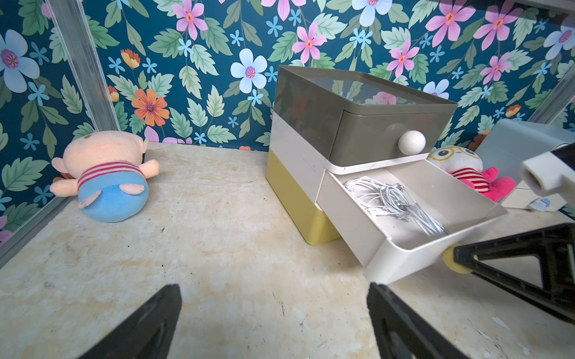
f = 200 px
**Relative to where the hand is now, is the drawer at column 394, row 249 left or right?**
Right!

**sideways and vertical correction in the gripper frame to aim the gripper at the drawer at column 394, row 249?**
Shift 4.1 inches to the right and 1.8 inches down.

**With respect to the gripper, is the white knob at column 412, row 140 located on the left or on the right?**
Looks like right.

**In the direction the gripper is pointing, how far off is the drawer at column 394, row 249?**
Approximately 2.8 inches.

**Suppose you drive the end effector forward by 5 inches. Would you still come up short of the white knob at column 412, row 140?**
Yes.

